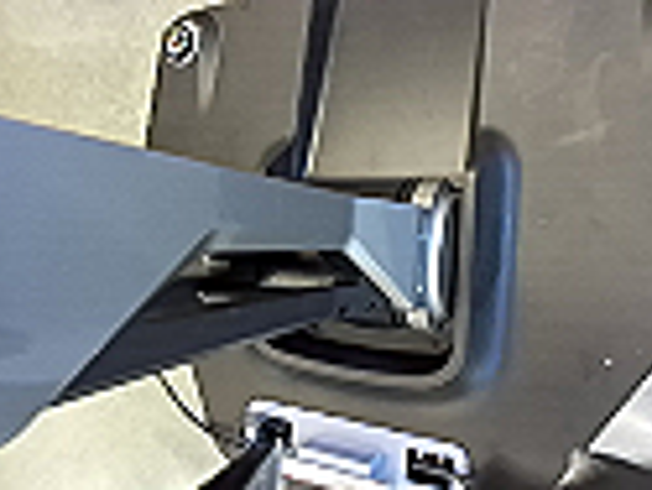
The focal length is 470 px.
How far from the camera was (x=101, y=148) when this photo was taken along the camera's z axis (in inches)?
5.63

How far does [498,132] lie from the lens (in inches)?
15.20

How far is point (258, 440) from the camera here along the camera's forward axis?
1.553 feet

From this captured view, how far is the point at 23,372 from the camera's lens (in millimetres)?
127

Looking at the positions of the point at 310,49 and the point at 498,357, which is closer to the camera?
the point at 498,357

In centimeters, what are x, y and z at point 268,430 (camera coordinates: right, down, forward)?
(-5.6, 18.3, 47.2)

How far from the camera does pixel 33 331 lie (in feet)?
0.42

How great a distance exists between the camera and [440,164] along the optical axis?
0.44 meters

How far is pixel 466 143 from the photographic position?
42.8 cm

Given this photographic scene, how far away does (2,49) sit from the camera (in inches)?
48.83

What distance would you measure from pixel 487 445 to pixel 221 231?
29.1 centimetres

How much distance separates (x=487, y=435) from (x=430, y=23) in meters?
0.40

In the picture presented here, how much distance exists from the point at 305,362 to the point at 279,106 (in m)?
0.27

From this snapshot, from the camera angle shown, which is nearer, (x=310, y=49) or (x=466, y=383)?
(x=466, y=383)

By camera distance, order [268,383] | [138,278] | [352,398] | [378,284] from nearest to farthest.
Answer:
1. [138,278]
2. [378,284]
3. [352,398]
4. [268,383]

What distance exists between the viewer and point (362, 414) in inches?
16.72

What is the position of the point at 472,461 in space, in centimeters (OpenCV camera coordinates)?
(11.7, 17.4, 36.9)

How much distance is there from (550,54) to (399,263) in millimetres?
230

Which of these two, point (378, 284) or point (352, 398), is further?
point (352, 398)

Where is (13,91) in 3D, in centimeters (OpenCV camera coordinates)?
(-76.2, -37.8, 121.9)

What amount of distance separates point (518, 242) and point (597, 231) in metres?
0.06

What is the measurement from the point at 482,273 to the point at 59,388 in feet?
0.97

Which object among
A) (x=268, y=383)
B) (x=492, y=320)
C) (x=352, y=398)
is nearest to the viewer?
(x=492, y=320)
